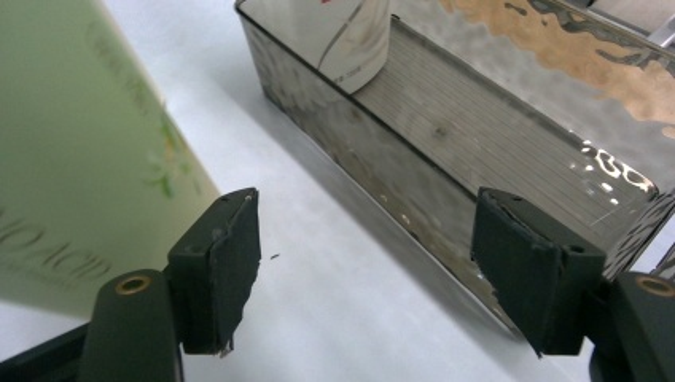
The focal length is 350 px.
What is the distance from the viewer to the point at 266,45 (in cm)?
21.3

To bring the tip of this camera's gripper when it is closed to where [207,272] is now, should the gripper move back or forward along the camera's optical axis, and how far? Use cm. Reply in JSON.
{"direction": "back", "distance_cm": 4.6}

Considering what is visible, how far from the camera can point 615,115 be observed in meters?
0.224

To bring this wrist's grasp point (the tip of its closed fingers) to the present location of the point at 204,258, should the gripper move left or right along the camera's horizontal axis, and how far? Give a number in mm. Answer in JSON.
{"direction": "left", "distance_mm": 34}

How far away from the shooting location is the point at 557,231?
0.075m

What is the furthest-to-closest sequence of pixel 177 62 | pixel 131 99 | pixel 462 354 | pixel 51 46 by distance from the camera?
pixel 177 62 → pixel 462 354 → pixel 131 99 → pixel 51 46

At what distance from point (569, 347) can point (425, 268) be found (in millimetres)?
138

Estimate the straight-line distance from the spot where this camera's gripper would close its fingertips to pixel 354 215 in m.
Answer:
0.115

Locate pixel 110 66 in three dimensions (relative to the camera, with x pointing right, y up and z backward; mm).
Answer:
(-52, 29, -80)

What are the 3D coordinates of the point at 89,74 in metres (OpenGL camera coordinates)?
(-0.052, 0.025, -0.073)

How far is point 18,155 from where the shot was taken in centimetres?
6.5

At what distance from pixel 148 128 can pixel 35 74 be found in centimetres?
3.5

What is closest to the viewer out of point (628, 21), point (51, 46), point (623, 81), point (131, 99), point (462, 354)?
point (51, 46)

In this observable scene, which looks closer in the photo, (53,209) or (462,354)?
(53,209)

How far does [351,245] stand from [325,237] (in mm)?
17

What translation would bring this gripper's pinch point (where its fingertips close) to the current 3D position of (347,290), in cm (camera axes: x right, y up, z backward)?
(-0.2, -5.2, -9.1)

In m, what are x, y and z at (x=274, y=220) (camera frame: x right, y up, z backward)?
(-0.041, -0.020, -0.227)

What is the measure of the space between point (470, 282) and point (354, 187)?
0.308 feet

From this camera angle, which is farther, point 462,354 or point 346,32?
point 346,32

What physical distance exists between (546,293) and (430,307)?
13.5 cm

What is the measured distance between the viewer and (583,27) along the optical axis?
0.209 metres

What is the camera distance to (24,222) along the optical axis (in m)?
0.074

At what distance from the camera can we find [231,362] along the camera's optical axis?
7.35 inches

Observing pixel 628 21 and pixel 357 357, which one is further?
pixel 628 21

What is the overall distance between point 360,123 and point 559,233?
11.9 cm

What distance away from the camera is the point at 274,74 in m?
0.233

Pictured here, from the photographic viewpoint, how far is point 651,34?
120.3 centimetres
